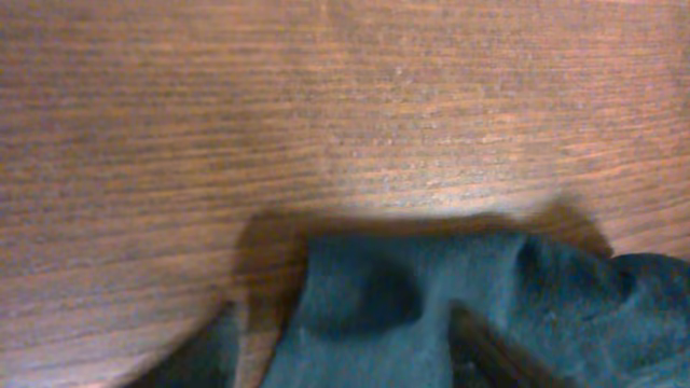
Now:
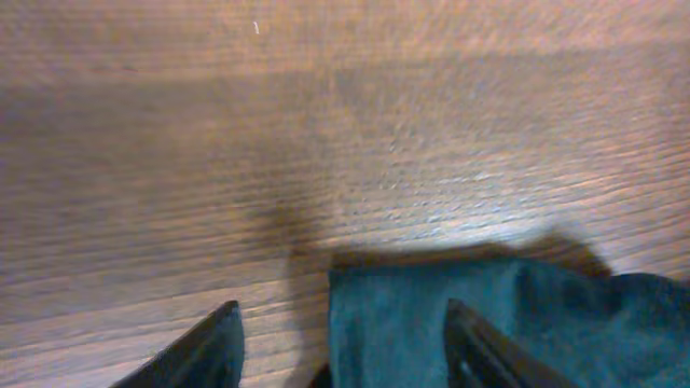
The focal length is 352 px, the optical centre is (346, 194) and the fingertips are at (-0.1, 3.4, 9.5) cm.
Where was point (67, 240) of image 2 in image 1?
out of view
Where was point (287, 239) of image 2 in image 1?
[259, 198]
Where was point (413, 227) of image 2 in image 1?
[409, 193]
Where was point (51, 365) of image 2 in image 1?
out of view
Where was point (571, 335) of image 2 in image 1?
[575, 318]
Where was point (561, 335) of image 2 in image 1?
[564, 317]
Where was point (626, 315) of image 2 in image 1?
[637, 297]
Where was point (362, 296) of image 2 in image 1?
[346, 270]
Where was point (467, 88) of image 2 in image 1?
[479, 34]
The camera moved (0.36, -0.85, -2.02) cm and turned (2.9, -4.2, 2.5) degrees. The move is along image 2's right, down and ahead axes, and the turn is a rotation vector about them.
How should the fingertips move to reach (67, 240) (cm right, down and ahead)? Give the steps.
In image 1: out of view, so can't triangulate
Depth by eye ~ 10.5 cm
Right of the camera = (x - centre x) * depth / focal length = (67 - 346) * 10.5 / 352 = -8.3 cm
Down from the camera = (y - centre y) * depth / focal length = (240 - 194) * 10.5 / 352 = 1.4 cm
From the fingertips = (right, down, depth) - fingertips = (-8.3, 1.4, 10.5) - (-0.1, 3.4, 9.5) = (-8.2, -2.0, 1.0) cm
Is that point where the fingertips would close? no
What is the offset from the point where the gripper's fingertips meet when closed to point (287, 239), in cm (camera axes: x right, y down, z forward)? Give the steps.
In image 1: (259, 198)
Lens distortion: small
Without the rotation = (259, 198) rotated by (-2.9, 4.2, -2.5) degrees = (286, 219)
Shift in y = 219 - 239 = -20 px
Pixels from centre = 219 - 194 = 25 px
Depth = (focal length * move down - pixels from centre * move ahead) / shift = (352 * (-0.85) - 25 * (-2.02)) / (-20) = (-299.2 - (-50.5)) / (-20) = -248.7 / (-20) = 12.4 cm
Right of the camera = (x - centre x) * depth / focal length = (287 - 346) * 12.4 / 352 = -2.1 cm
Down from the camera = (y - centre y) * depth / focal length = (239 - 194) * 12.4 / 352 = 1.6 cm
From the fingertips = (right, down, depth) - fingertips = (-2.1, 1.6, 12.4) - (-0.1, 3.4, 9.5) = (-2.0, -1.8, 2.9) cm
Is that point where the fingertips would close? no
